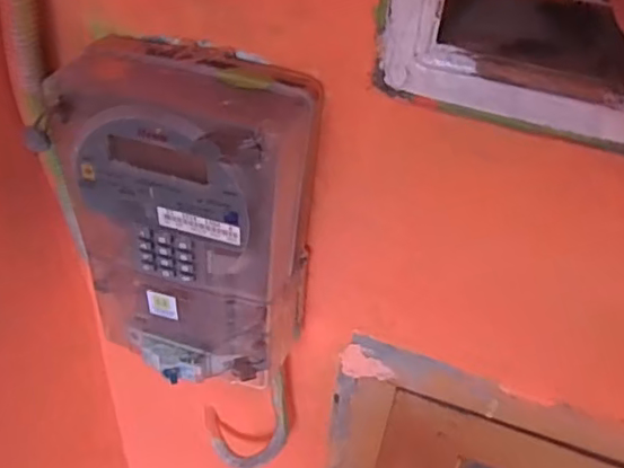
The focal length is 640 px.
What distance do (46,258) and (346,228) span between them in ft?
0.788

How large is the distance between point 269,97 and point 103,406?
0.455 m

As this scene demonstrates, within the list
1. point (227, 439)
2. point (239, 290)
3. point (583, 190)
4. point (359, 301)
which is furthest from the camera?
point (227, 439)

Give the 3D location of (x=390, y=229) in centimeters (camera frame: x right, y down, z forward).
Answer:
(4.8, -0.3, 39.1)

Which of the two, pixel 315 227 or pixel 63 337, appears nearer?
pixel 315 227

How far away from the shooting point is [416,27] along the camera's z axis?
31.5 cm

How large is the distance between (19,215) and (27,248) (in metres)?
0.035

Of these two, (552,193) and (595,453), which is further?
(595,453)

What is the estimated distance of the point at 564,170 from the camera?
328 millimetres

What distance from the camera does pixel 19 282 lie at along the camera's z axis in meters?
0.477

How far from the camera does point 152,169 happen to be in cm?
33.6

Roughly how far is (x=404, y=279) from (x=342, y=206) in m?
0.066

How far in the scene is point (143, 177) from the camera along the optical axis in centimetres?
34.2

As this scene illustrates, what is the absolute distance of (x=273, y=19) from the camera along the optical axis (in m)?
0.336

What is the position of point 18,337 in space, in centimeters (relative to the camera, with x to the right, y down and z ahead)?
(-23.8, 8.4, 51.4)

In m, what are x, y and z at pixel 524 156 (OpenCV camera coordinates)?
(0.110, -0.040, 0.332)

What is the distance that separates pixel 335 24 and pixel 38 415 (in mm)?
440

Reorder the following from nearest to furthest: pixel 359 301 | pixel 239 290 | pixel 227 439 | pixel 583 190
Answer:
pixel 583 190
pixel 239 290
pixel 359 301
pixel 227 439

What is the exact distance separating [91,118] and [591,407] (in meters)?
0.362

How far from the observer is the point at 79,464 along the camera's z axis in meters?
0.630

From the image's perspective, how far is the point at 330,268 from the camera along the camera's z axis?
0.433 metres

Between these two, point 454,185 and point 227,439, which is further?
point 227,439

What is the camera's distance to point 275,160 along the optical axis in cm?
31.6
